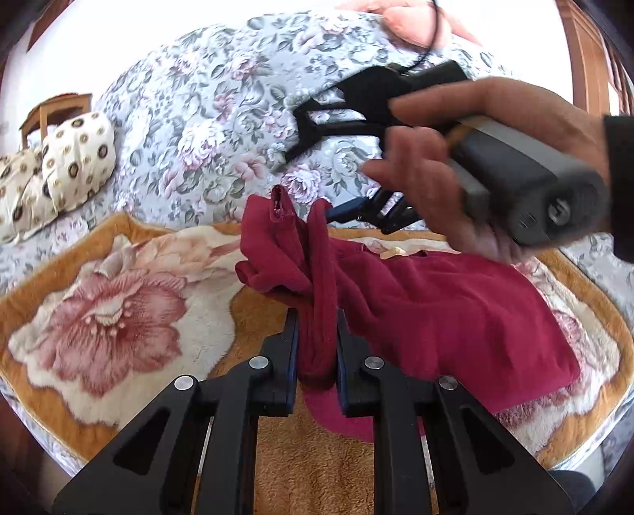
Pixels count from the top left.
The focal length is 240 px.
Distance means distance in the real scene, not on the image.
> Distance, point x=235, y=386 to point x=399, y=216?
191 mm
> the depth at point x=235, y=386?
64 mm
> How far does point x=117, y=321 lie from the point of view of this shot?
216 mm
